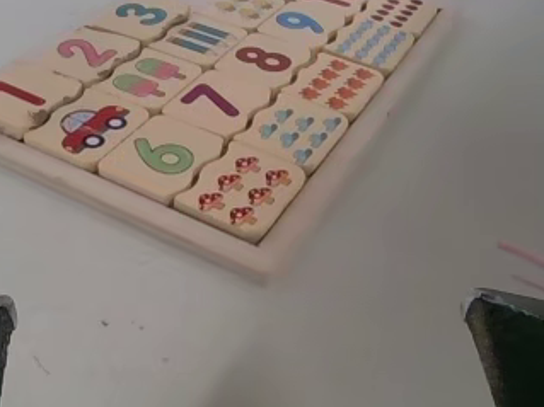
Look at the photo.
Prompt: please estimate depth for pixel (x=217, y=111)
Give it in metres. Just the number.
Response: 0.228

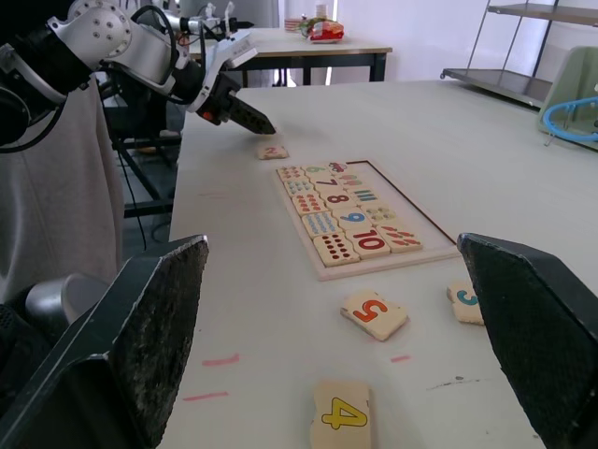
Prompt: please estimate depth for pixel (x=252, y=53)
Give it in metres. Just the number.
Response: 0.467

